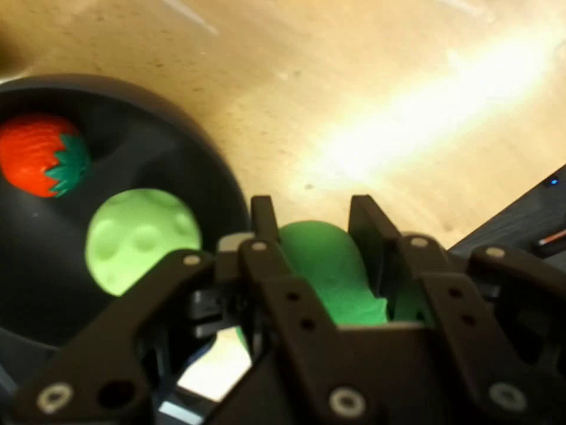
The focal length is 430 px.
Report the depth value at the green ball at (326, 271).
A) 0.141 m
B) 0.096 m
A)

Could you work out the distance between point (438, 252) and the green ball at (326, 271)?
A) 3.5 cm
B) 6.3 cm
A)

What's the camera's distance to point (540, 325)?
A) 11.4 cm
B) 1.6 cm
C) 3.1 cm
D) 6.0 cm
A)

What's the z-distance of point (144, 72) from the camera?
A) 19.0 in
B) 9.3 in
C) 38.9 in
B)

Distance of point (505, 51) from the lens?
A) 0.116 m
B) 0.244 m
B)

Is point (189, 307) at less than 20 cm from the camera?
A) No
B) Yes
B)

